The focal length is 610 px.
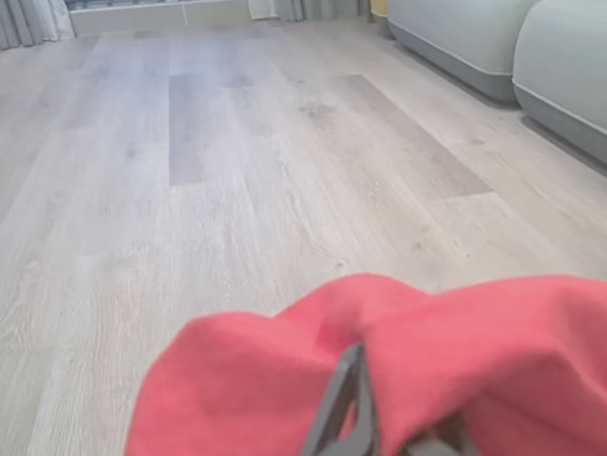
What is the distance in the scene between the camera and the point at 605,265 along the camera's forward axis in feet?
3.428

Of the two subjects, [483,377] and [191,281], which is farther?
[191,281]

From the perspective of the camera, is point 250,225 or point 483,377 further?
point 250,225

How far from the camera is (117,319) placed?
1.070 meters

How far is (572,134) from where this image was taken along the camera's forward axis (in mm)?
1513

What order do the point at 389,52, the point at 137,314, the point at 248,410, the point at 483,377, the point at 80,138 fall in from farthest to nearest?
the point at 389,52 → the point at 80,138 → the point at 137,314 → the point at 248,410 → the point at 483,377

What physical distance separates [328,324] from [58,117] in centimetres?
229.0

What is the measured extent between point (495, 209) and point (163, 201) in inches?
30.00

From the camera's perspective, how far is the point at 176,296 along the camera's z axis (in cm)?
111.6

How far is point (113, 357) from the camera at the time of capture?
974mm

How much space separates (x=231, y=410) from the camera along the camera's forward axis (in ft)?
0.370

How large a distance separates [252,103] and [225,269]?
1122 millimetres

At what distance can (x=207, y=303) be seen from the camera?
1.081 metres

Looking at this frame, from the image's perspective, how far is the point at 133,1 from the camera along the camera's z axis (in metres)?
3.800

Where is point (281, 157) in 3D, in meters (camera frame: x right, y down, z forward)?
(-0.057, -0.190, 1.710)

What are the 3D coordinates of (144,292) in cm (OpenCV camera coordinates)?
(-27.9, 11.7, 113.6)

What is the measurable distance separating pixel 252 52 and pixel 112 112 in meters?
0.940

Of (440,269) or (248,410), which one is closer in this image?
(248,410)

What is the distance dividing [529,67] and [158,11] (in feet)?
8.396

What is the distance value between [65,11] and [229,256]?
2852 mm

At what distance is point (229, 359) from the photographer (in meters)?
0.116

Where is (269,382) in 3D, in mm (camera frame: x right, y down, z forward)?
(-6, 28, 110)

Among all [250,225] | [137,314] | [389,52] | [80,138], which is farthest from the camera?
[389,52]
